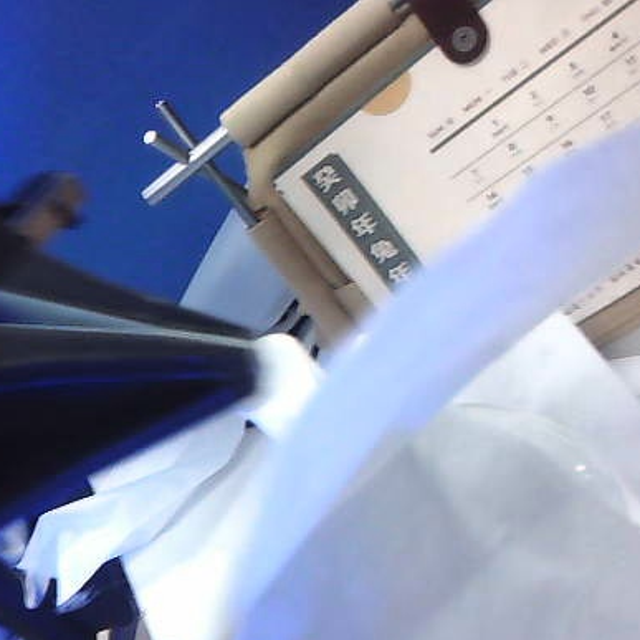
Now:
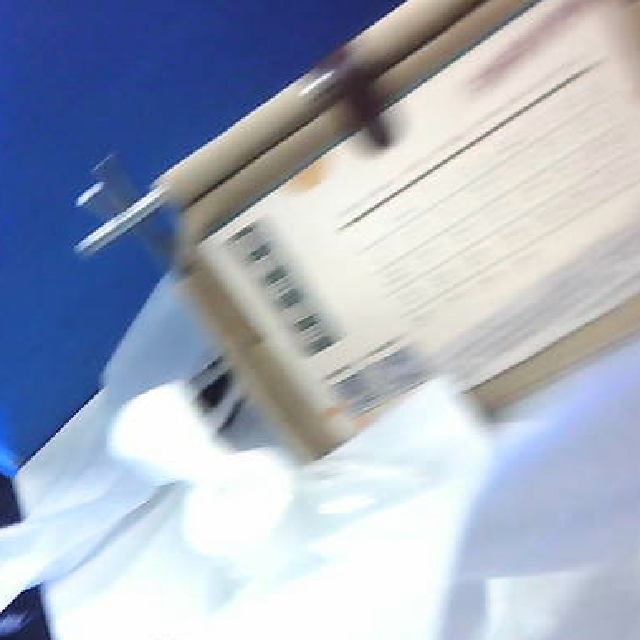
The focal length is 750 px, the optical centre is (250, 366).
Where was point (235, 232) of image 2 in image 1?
[312, 165]
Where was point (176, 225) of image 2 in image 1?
[246, 163]
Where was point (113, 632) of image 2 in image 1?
[201, 602]
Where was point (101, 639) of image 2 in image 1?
[189, 610]
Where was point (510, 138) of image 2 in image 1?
[629, 26]
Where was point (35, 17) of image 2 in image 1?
out of view
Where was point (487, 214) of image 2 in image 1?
[602, 117]
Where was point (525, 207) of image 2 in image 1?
out of view
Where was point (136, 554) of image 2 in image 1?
[217, 521]
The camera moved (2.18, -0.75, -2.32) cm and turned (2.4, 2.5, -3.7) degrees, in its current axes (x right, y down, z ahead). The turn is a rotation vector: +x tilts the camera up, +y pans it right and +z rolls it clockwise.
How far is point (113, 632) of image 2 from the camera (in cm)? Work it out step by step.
Same point in image 1: (201, 602)
Lens distortion: small
Corrected for the turn = (201, 602) rotated by (-2.4, -2.5, 3.7) degrees = (151, 633)
Shift in x = 151 - 113 = 38 px
Pixels from centre = 151 - 250 = -99 px
Depth = (focal length * move right - pixels from centre * move ahead) / shift = (750 * 2.18 - (-99) * (-2.32)) / 38 = (1635 - 229.68) / 38 = 1405.32 / 38 = 37.0 cm
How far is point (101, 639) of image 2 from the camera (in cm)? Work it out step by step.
Same point in image 1: (189, 610)
Lens distortion: small
Corrected for the turn = (189, 610) rotated by (-2.4, -2.5, 3.7) degrees = (138, 641)
Shift in x = 138 - 101 = 37 px
Pixels from centre = 138 - 250 = -112 px
Depth = (focal length * move right - pixels from centre * move ahead) / shift = (750 * 2.18 - (-112) * (-2.32)) / 37 = (1635 - 259.84) / 37 = 1375.16 / 37 = 37.2 cm
